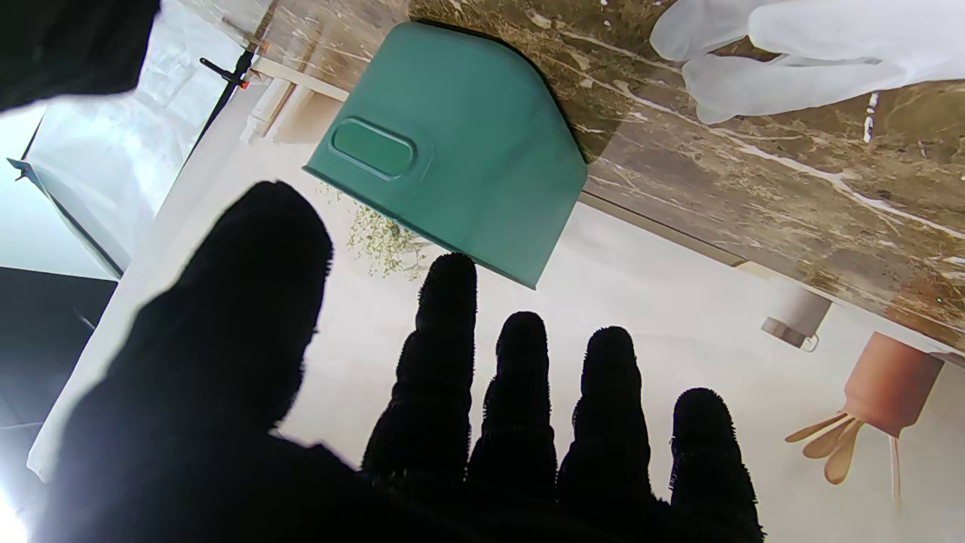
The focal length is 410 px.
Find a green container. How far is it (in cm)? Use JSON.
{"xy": [447, 148], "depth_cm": 27.5}
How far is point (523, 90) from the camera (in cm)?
29.3
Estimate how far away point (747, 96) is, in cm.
19.2
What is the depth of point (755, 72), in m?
0.179
